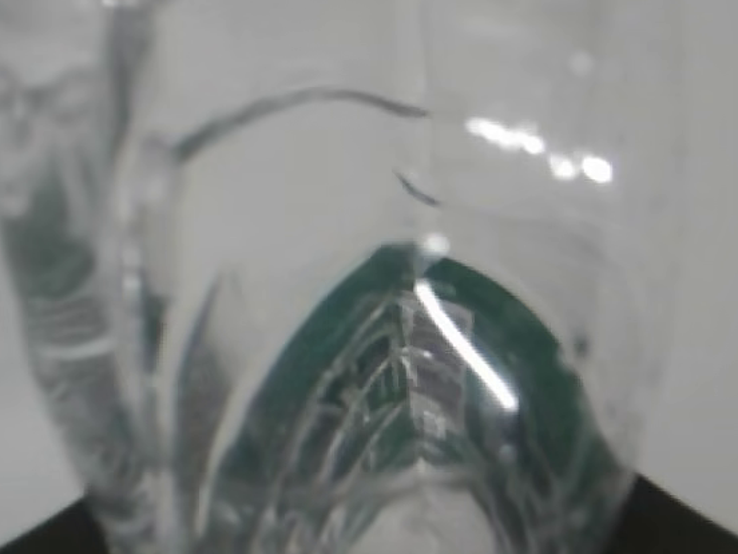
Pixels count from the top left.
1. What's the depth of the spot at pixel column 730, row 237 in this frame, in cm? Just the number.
33.9
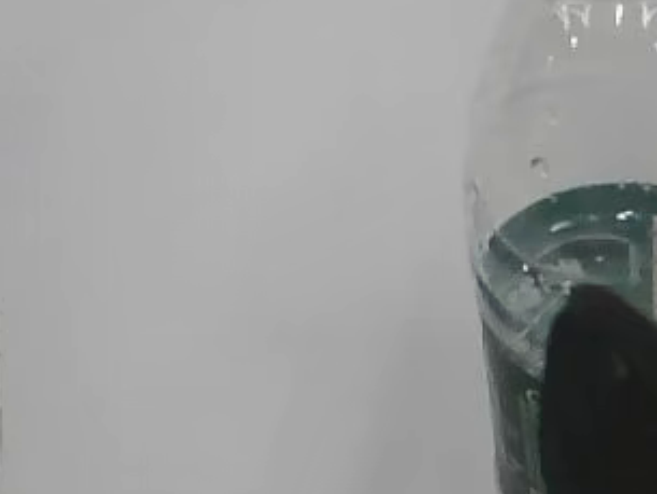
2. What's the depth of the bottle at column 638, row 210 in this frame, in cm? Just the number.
18.3
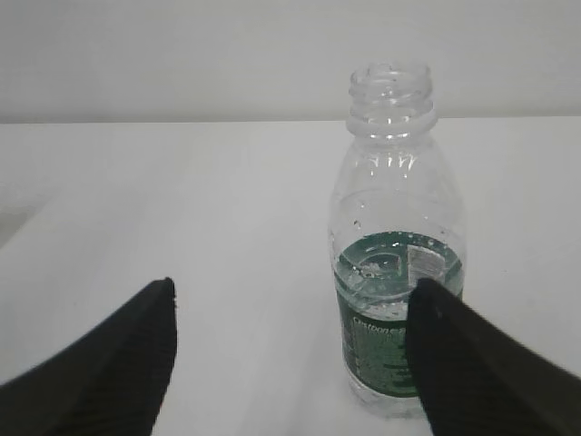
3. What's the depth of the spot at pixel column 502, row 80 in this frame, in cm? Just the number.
46.9
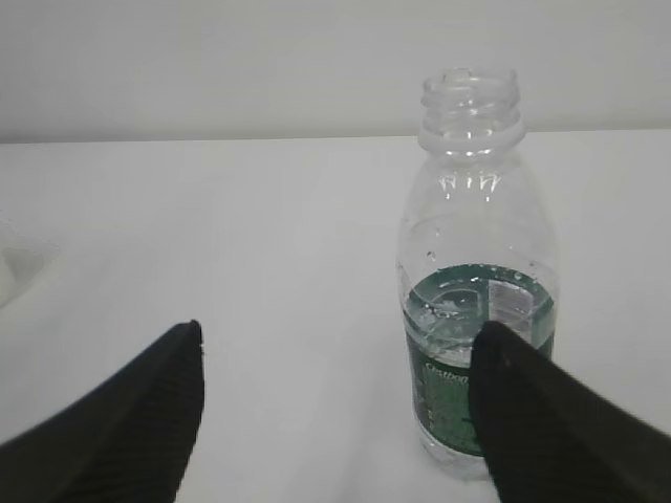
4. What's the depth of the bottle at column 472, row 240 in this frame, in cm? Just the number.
17.6
